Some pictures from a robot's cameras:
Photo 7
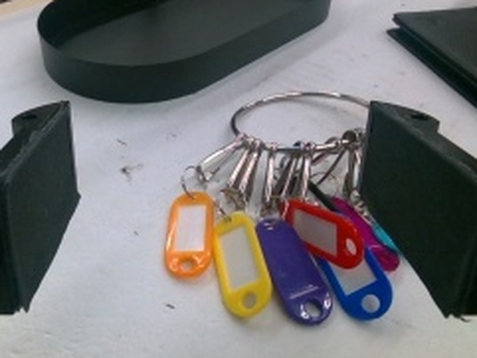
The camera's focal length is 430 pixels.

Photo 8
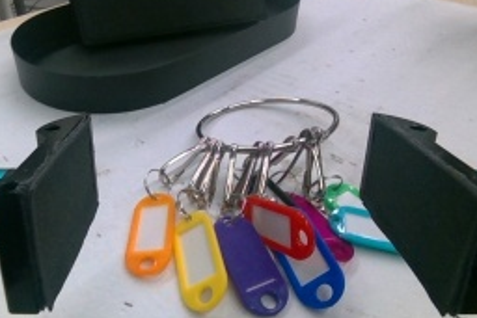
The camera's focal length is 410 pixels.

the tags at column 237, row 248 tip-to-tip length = 4.8 cm
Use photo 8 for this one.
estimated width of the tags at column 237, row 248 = 2.0 cm
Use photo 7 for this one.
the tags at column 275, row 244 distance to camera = 19.3 cm
